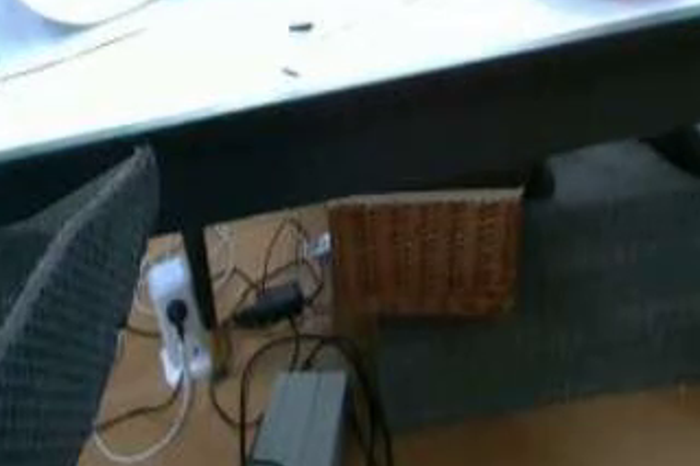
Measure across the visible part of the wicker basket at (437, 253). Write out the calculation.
Physical size ≈ 29.0 cm
Edges: (333, 253), (519, 253)
Size in the image = 519 - 333 = 186 px
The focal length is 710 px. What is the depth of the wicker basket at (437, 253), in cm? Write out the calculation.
Distance from the camera = focal length * physical size / size in the image = 710 * 29.0 / 186 = 110.7 cm
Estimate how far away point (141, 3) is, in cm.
34.5
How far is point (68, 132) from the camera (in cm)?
26.5
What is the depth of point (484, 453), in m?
1.108
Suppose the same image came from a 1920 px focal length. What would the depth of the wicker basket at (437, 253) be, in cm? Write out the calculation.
Distance from the camera = focal length * physical size / size in the image = 1920 * 29.0 / 186 = 299.4 cm
